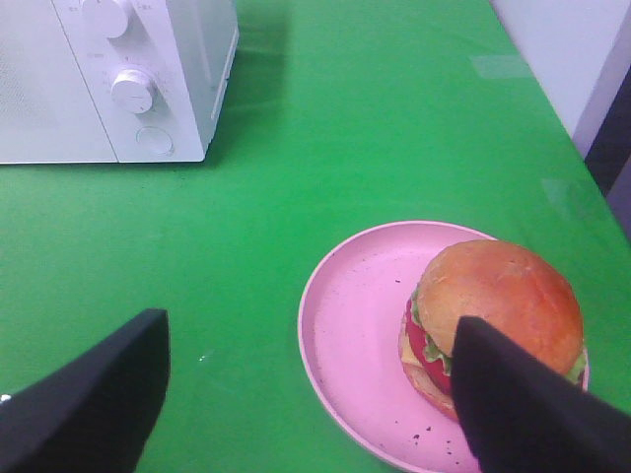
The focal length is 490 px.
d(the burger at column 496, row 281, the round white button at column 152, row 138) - 35cm.
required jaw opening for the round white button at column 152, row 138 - 3cm.
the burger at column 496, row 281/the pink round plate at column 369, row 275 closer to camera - The burger.
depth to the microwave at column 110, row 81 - 45cm.
